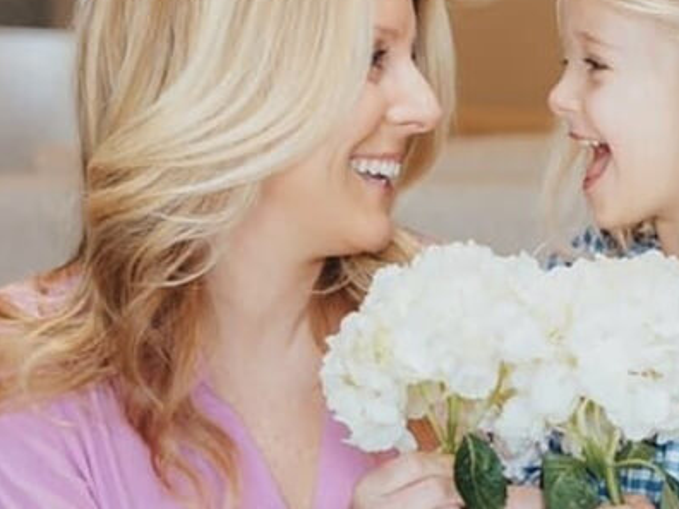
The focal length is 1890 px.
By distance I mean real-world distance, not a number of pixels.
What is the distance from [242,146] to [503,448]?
1.13 ft

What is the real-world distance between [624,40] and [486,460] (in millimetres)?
573

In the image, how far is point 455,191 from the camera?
3.08 metres

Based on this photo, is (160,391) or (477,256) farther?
(160,391)

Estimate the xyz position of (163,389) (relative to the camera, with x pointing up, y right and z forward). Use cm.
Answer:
(-11, -14, 153)

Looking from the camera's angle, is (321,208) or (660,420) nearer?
(660,420)

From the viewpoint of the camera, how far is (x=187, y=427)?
1.52 m

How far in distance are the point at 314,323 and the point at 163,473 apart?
0.22 metres

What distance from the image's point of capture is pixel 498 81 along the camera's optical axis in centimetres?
858

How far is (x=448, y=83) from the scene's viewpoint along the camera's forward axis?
1.67m

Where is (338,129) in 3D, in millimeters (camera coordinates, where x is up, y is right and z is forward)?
(97, 0, 1472)

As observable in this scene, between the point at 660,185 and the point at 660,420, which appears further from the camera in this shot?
the point at 660,185

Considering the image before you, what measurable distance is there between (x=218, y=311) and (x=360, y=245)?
6.3 inches

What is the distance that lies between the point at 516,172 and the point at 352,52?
186 centimetres

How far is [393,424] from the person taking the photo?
3.85ft

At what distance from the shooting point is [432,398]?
1.16 meters

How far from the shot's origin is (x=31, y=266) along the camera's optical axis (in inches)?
123

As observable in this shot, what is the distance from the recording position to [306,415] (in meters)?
1.60

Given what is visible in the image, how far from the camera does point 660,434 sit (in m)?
1.20

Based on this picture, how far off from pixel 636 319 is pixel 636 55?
0.57 metres

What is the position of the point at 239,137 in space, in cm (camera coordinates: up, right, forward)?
(9, -8, 144)
